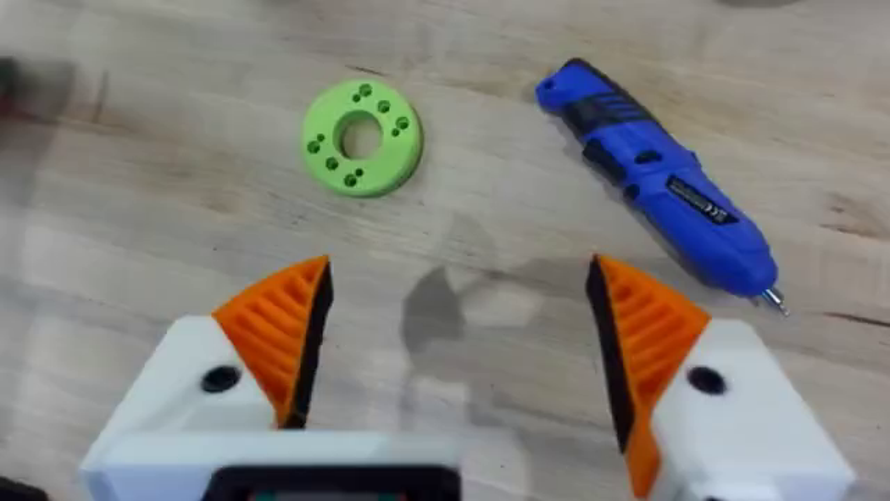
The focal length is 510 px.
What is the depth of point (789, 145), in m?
0.372
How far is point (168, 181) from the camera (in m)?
0.408
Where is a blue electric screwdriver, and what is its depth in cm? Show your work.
Position in the image: (641, 157)
Opposite edges: (559, 71), (787, 307)
Size in the image = √((787 - 559)² + (307 - 71)²) = 328 px
True size ≈ 23.4 cm
Distance from the camera = focal length × true size / size in the image = 510 × 23.4 / 328 = 36.4 cm
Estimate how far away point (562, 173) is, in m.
0.383
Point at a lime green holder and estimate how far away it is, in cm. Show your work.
Position in the image: (359, 99)
Opposite edges: (302, 138), (422, 138)
Size in the image = 422 - 302 = 120 px
True size ≈ 9.0 cm
Distance from the camera = focal length × true size / size in the image = 510 × 9.0 / 120 = 38.2 cm
